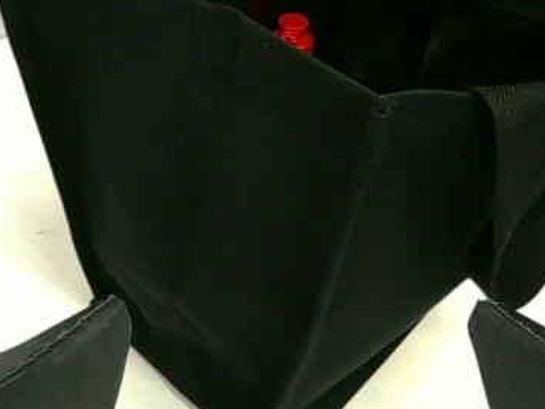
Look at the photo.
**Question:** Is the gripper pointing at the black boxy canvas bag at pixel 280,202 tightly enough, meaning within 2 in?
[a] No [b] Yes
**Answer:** a

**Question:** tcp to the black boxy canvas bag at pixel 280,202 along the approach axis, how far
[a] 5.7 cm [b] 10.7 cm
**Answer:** b

